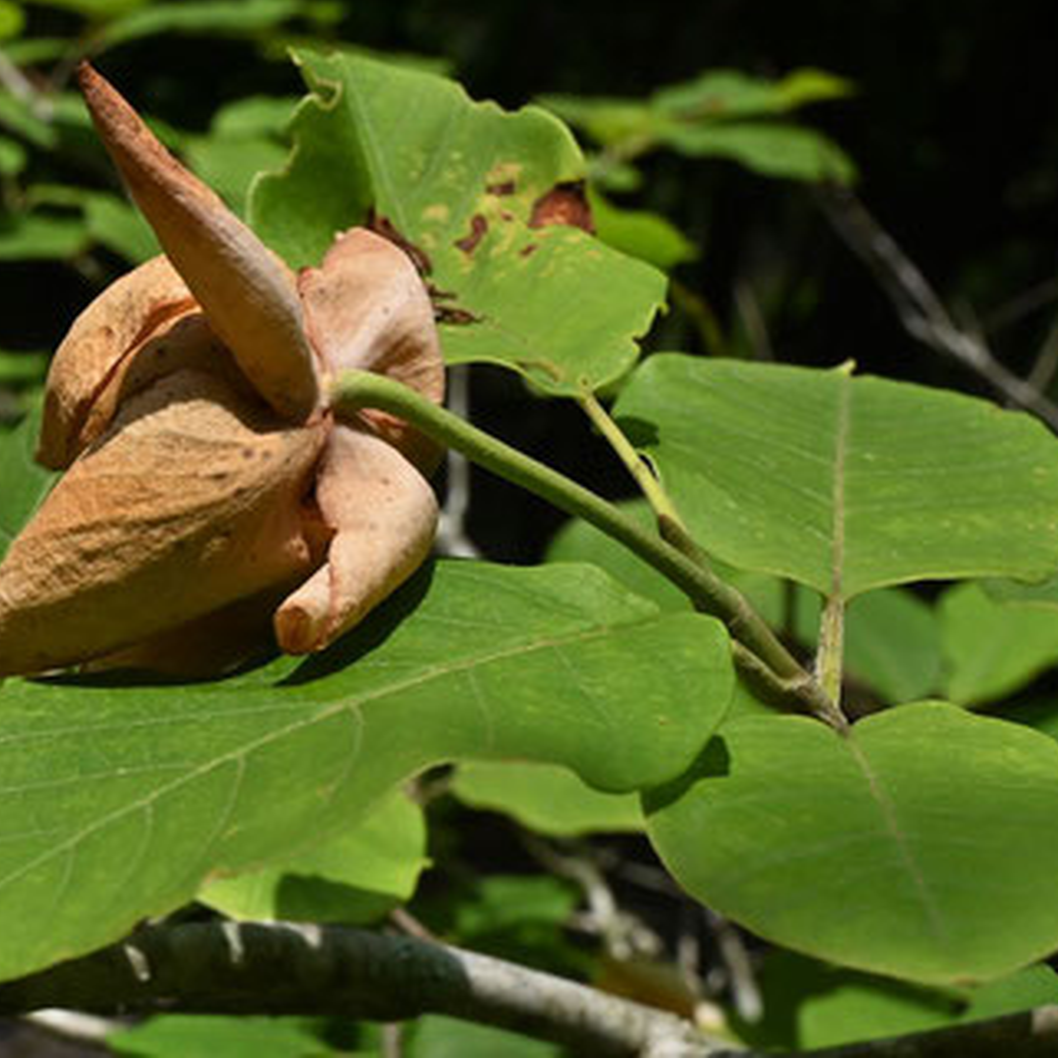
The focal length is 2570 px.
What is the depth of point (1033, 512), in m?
0.371
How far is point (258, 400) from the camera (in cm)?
30.6
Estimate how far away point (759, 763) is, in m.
0.317
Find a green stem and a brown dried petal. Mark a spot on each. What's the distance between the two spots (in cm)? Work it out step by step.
Green stem: pixel (585, 509), depth ≈ 32.5 cm
Brown dried petal: pixel (149, 532), depth ≈ 29.3 cm
Gap in the image plane ≈ 5.1 cm
Depth gap = 32.5 - 29.3 = 3.2 cm
Distance = √(gap in the image plane² + depth gap²) = √(5.1² + 3.2²) = 6.0 cm
